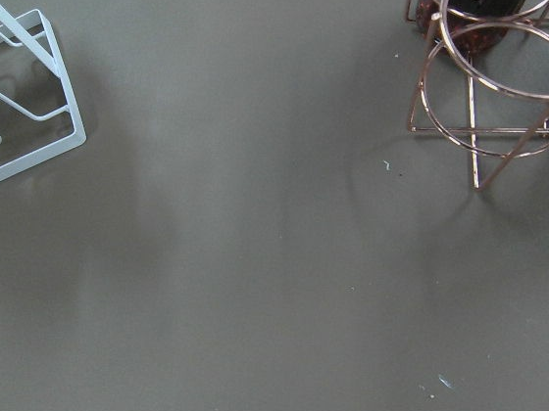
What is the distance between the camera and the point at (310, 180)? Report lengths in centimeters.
About 31.8 cm from the camera.
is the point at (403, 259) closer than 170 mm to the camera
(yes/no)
No.
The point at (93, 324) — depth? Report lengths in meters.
I'd estimate 0.311 m.
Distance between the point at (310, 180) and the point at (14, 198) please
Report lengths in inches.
Approximately 8.9 in.
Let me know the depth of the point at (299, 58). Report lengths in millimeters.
It's about 349 mm away.
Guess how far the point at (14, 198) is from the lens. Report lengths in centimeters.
35.0 cm from the camera.
